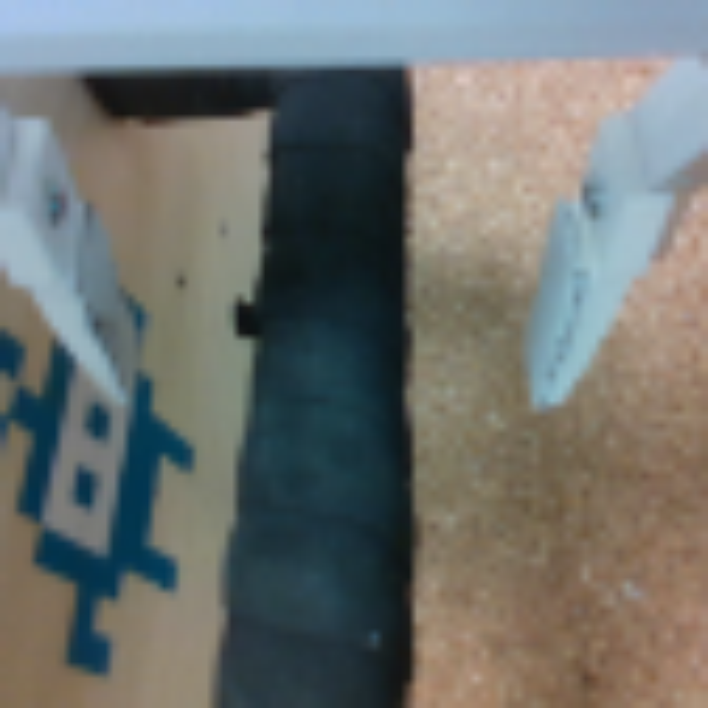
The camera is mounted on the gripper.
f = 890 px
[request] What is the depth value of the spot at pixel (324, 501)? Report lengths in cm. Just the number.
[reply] 13.8
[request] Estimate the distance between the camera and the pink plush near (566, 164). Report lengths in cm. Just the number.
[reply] No pink plush visible
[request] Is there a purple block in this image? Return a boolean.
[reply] False
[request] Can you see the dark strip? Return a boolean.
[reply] True
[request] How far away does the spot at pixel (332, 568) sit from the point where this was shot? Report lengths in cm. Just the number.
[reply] 13.3
